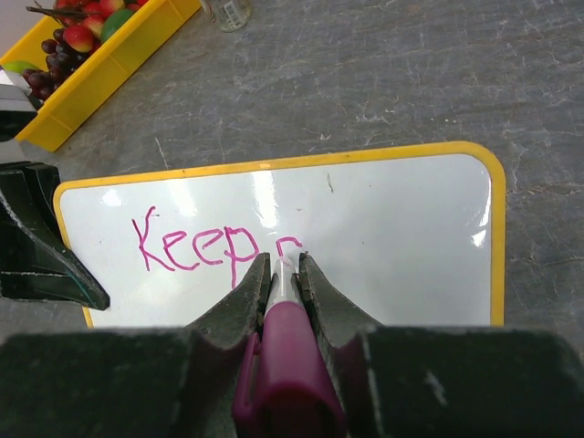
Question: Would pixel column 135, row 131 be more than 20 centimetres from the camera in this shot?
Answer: yep

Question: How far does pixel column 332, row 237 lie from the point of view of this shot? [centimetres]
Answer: 20.0 centimetres.

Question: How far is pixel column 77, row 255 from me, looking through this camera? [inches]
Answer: 10.9 inches or so.

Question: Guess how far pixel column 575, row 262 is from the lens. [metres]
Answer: That's 0.260 metres.

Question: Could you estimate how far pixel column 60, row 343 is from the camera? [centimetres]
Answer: About 3.4 centimetres.

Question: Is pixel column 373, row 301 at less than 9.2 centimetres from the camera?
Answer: nope

